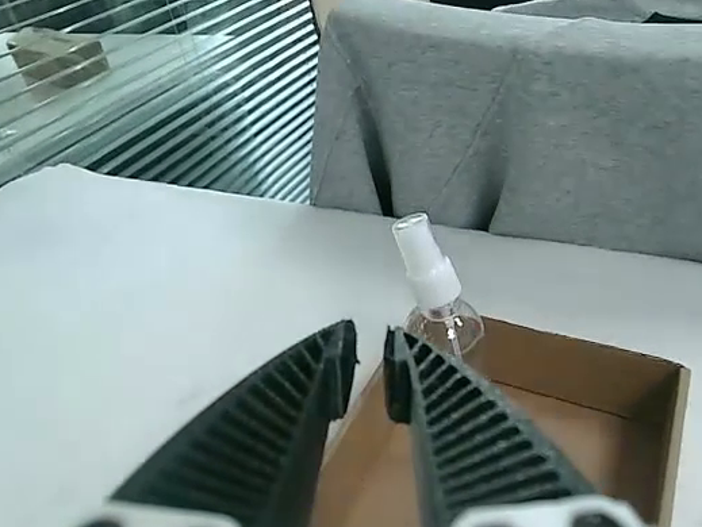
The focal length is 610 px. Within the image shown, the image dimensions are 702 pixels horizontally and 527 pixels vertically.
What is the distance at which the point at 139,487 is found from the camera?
8.6cm

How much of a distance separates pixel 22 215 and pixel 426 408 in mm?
654

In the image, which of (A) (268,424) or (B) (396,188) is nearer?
(A) (268,424)

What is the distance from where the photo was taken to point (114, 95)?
930mm

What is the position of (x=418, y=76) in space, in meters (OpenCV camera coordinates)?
(0.052, -0.144, 0.462)

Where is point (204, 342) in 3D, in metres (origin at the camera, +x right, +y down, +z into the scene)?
(-0.105, 0.057, 0.450)

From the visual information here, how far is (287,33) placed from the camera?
1.215 metres

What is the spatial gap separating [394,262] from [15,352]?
0.961 ft

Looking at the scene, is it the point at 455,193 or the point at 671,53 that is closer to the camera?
the point at 671,53

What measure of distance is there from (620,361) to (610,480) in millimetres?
64

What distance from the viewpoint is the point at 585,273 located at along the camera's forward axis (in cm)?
46.0

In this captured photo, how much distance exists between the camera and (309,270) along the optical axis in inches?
19.97

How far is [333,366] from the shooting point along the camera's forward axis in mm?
122

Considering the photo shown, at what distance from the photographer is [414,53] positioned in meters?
0.452

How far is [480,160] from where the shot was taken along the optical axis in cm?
47.9

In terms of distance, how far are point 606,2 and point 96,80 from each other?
0.728m

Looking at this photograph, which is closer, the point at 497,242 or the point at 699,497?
the point at 699,497

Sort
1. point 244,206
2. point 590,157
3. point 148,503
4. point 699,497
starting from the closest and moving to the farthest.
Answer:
point 148,503, point 699,497, point 590,157, point 244,206

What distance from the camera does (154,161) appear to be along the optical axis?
1.007 m

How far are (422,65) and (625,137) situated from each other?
6.15 inches

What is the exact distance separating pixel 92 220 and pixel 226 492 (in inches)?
23.07

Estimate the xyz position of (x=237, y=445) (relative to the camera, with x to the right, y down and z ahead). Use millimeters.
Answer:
(-17, 28, 96)

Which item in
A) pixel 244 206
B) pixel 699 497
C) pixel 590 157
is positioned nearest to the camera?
pixel 699 497
